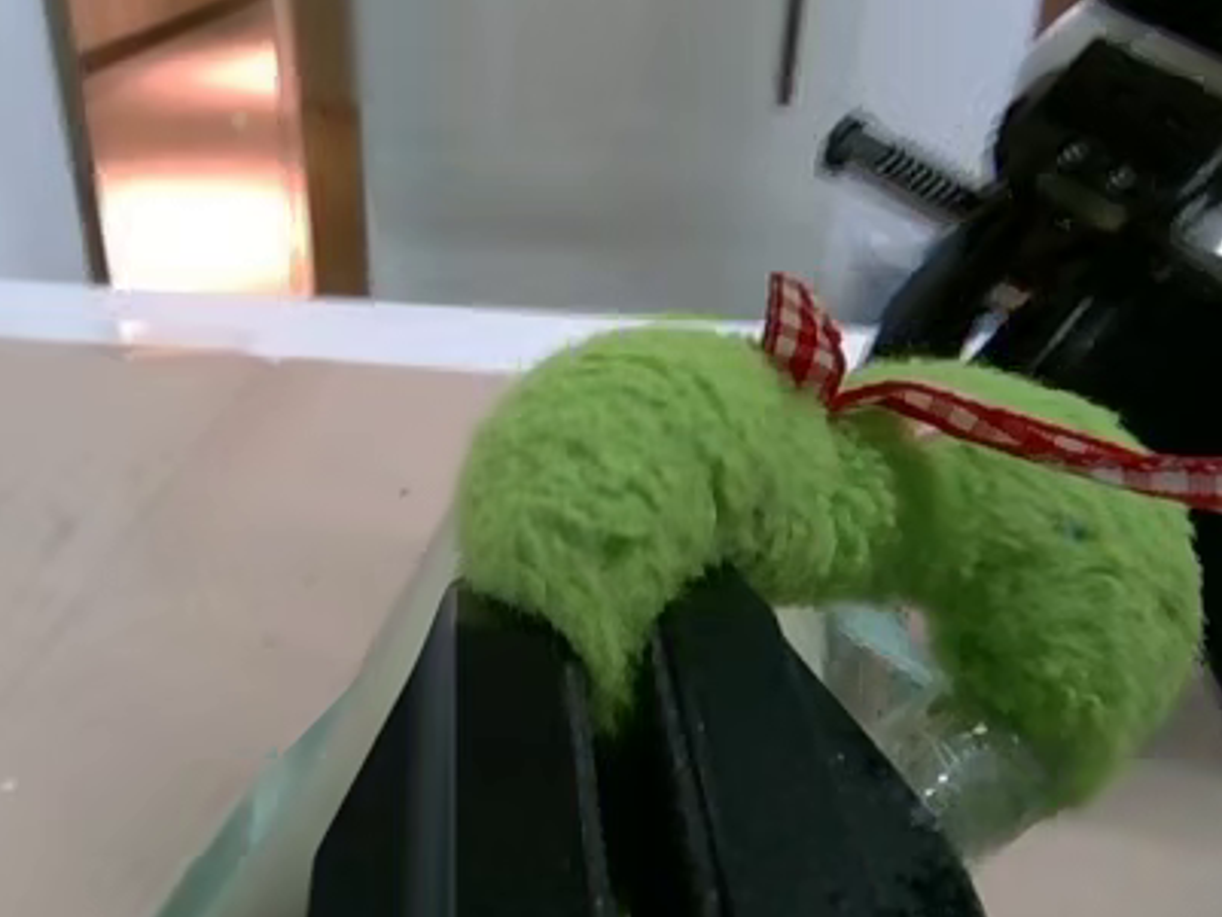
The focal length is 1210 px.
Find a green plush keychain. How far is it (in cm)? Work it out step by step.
Location: (839, 519)
Edges: (466, 451), (1159, 722)
Apparent span = sqrt((1159 - 466)^2 + (722 - 451)^2) = 744 px
Physical span: about 5.8 cm
Distance from the camera = focal length * physical span / apparent span = 1210 * 5.8 / 744 = 9.4 cm
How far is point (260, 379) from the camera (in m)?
0.596
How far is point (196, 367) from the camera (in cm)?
61.2
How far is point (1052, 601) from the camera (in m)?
0.094
